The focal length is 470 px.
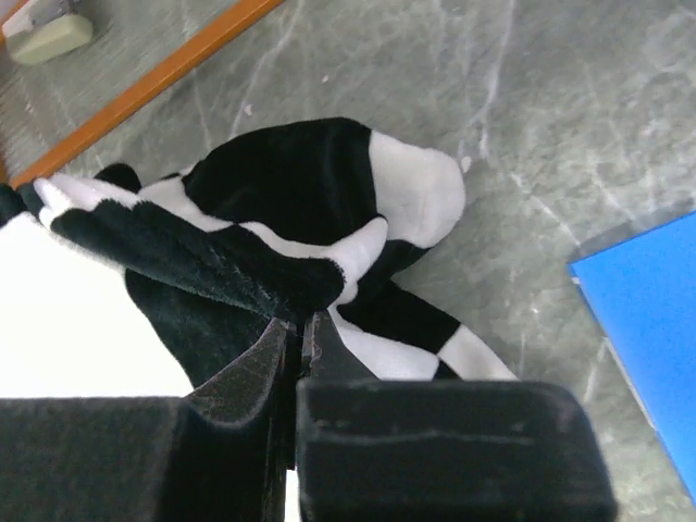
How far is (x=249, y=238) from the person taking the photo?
0.213 meters

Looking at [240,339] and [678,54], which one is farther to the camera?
[678,54]

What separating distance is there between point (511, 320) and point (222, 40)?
0.334 m

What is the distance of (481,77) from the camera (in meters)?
0.332

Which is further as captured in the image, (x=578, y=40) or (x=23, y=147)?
(x=23, y=147)

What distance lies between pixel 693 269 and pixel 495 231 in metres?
0.115

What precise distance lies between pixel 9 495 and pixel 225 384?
5.4cm

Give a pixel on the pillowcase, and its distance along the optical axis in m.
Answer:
[291, 196], 0.304 m

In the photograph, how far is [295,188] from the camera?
30.7cm

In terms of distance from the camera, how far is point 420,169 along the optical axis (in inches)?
12.22

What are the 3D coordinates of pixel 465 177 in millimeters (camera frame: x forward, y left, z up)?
(341, -84, 59)

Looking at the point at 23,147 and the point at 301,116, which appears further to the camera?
the point at 23,147

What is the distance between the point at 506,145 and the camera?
0.329 m

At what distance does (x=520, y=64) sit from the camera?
0.322 meters

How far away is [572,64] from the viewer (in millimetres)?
310

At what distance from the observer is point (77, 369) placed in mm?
216

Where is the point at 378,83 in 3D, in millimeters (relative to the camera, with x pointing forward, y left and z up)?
(361, -23, 136)

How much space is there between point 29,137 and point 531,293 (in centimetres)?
55.6
